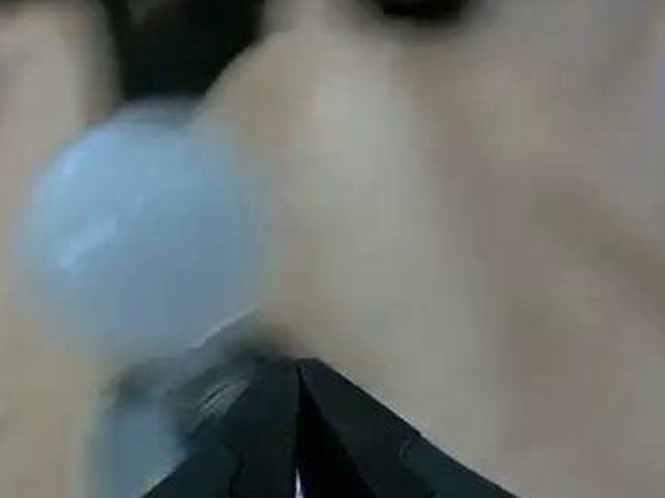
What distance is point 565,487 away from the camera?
0.234 metres

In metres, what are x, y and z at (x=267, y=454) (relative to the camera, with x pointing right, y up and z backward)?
(-0.007, -0.023, -0.067)

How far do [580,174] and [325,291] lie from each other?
0.523ft

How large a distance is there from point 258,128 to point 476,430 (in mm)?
215

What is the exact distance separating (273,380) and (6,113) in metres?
0.365

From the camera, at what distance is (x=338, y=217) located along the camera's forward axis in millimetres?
320

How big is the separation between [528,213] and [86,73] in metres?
0.301

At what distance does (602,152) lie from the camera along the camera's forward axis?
1.180 ft

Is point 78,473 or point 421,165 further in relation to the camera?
point 421,165

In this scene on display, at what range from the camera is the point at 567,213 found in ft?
1.074

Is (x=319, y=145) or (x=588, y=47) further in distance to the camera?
(x=588, y=47)

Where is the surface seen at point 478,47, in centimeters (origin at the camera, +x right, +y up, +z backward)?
(9.5, 13.5, -42.7)

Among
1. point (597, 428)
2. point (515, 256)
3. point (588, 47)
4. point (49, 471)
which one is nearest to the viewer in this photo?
point (49, 471)

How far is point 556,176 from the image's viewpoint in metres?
0.346

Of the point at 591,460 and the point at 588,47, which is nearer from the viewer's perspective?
the point at 591,460

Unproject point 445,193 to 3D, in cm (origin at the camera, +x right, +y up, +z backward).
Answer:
(5.8, 2.9, -33.5)

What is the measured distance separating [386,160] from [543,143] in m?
0.090

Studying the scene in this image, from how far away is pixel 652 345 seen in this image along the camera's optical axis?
0.910 feet

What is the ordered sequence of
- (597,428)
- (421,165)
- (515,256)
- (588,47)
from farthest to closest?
(588,47) > (421,165) > (515,256) > (597,428)

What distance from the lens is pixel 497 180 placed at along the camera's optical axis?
0.343 metres

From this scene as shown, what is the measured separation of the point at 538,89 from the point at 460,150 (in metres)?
0.079

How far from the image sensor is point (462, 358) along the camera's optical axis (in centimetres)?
26.8

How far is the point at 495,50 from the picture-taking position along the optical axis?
42.6cm
